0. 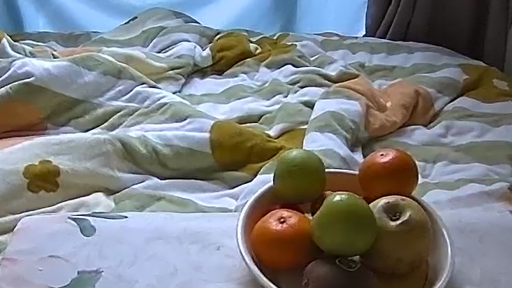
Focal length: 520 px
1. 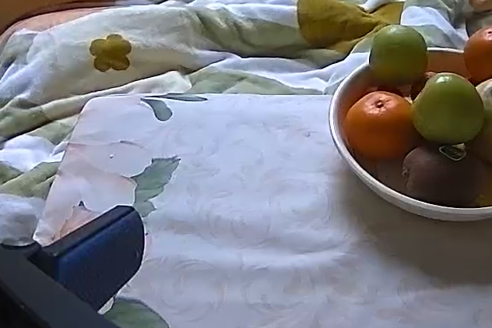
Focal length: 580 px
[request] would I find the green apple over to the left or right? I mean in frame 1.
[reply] right
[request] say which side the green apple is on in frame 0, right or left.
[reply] right
